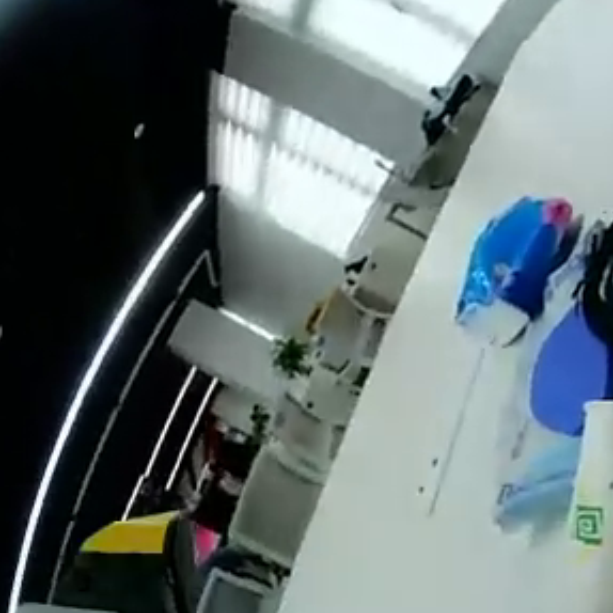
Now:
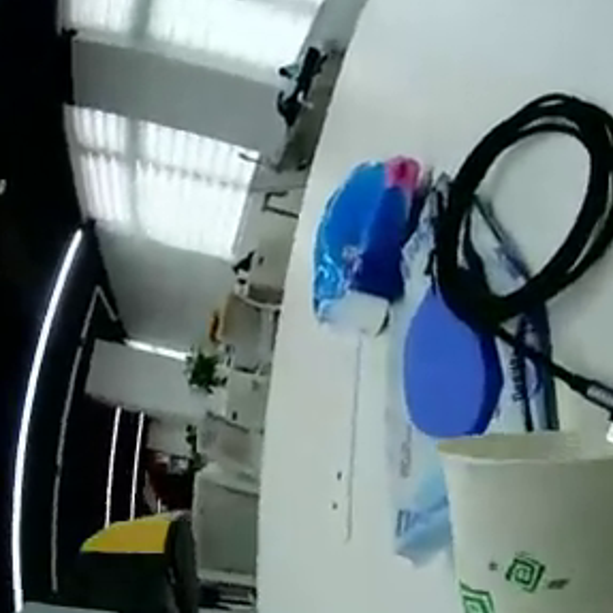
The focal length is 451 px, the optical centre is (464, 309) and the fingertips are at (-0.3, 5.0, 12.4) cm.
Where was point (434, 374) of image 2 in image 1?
[562, 376]
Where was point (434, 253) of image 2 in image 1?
[582, 282]
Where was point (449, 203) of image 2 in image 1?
[602, 246]
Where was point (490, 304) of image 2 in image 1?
out of view
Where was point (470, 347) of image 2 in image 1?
[600, 358]
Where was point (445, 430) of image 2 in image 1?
[559, 424]
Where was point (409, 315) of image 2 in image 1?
[548, 327]
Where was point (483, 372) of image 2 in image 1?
[606, 380]
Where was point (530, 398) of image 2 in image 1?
out of view
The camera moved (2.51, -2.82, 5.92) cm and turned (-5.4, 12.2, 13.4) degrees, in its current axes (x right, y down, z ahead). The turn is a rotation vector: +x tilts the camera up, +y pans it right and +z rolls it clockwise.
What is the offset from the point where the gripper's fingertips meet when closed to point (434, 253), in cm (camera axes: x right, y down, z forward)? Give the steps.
In image 1: (582, 282)
Lens distortion: too large to triangulate
Depth ≈ 27.0 cm
Right of the camera = (x - centre x) * depth / focal length = (434 - 464) * 27.0 / 451 = -1.8 cm
Down from the camera = (y - centre y) * depth / focal length = (253 - 309) * 27.0 / 451 = -3.4 cm
From the fingertips = (right, down, depth) - fingertips = (-1.8, -3.4, 27.0) - (-0.3, 5.0, 12.4) = (-1.5, -8.4, 14.6) cm
If I closed now, would that point be between the fingertips? no
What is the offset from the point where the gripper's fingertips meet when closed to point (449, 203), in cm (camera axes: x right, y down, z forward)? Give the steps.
In image 1: (602, 246)
Lens distortion: too large to triangulate
Depth ≈ 27.7 cm
Right of the camera = (x - centre x) * depth / focal length = (449 - 464) * 27.7 / 451 = -0.9 cm
Down from the camera = (y - centre y) * depth / focal length = (203 - 309) * 27.7 / 451 = -6.5 cm
From the fingertips = (right, down, depth) - fingertips = (-0.9, -6.5, 27.7) - (-0.3, 5.0, 12.4) = (-0.6, -11.5, 15.3) cm
If I closed now, would that point be between the fingertips? no
